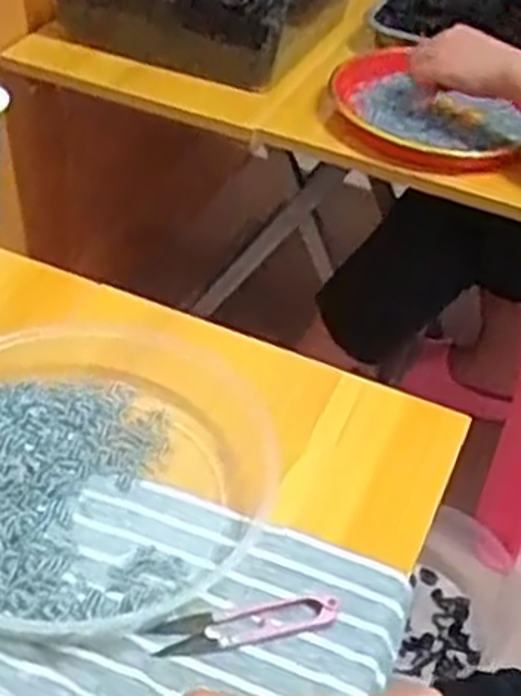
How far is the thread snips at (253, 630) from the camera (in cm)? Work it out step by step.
Opposite edges: (145, 634), (338, 603)
Actual size ≈ 10.6 cm
Apparent size = sqrt((338 - 145)^2 + (634 - 603)^2) = 195 px
Focal length ≈ 950 px
Depth = focal length * actual size / apparent size = 950 * 10.6 / 195 = 51.6 cm
